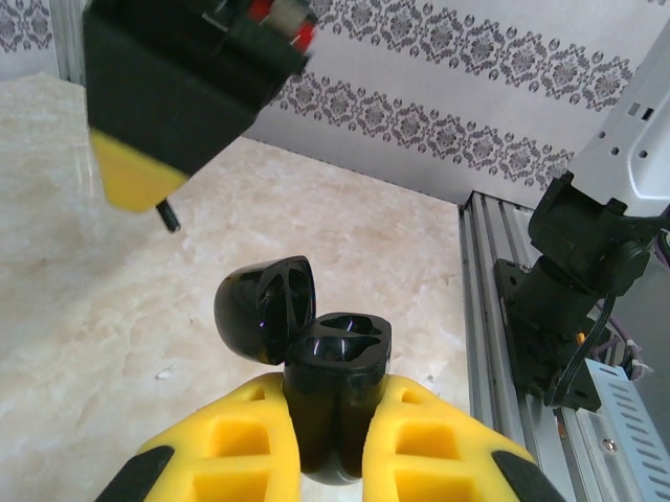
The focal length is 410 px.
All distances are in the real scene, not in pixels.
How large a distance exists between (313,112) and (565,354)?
50.8 centimetres

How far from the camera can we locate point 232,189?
0.503m

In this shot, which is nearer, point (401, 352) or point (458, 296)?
point (401, 352)

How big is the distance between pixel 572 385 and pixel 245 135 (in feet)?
2.012

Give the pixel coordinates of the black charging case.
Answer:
[336,361]

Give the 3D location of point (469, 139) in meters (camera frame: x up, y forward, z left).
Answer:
(0.180, 0.642, -0.221)

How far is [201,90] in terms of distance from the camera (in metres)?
0.134

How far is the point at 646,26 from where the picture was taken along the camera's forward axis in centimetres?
52.1

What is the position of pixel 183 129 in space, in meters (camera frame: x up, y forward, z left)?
(0.042, 0.138, 0.049)

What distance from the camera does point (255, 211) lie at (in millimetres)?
474

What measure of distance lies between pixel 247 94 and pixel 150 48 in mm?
32

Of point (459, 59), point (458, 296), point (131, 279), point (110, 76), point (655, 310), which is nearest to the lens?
point (110, 76)

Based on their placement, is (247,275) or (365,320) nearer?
(247,275)

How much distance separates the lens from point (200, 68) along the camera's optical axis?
0.131 meters

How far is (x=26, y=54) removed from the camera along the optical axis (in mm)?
648

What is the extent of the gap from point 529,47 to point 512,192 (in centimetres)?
21.4

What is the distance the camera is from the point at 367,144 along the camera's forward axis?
0.685m

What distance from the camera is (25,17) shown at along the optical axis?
0.628 meters
